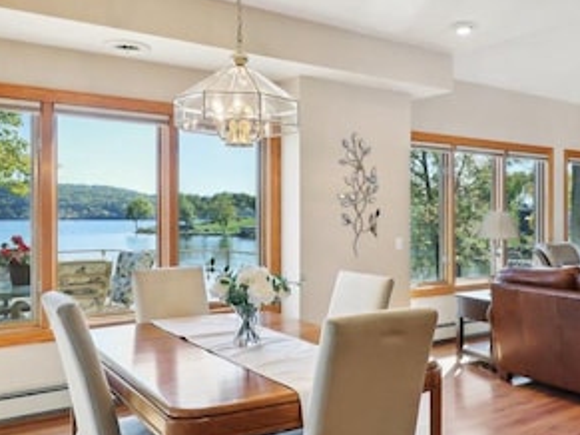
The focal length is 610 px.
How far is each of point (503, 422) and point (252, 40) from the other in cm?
306

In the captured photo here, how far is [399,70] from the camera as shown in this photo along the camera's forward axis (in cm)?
498

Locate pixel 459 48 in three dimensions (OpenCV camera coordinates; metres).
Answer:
(1.49, -1.47, 5.17)

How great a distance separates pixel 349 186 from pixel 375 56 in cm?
108

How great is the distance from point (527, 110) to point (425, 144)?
1693 millimetres

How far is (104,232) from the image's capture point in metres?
4.48

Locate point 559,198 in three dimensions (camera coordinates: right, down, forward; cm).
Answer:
(336, -24, 719)

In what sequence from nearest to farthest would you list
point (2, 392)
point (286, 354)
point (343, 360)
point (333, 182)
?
1. point (343, 360)
2. point (286, 354)
3. point (2, 392)
4. point (333, 182)

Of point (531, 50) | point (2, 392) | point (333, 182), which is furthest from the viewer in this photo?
point (531, 50)

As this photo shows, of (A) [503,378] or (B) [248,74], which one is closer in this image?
(B) [248,74]

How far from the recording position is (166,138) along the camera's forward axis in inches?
184

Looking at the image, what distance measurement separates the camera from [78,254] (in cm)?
442

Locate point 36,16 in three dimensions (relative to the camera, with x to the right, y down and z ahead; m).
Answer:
(-1.40, -1.12, 3.63)

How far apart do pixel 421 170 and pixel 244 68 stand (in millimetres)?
3793

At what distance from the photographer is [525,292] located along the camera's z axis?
174 inches

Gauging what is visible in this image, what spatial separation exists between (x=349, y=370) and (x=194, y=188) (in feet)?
10.5

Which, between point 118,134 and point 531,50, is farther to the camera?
point 531,50

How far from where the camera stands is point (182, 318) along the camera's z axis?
3546mm

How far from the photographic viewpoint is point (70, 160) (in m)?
4.38

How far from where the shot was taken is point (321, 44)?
458cm

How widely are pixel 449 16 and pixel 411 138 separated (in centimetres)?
177

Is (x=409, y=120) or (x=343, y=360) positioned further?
(x=409, y=120)

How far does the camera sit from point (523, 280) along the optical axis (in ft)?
14.8
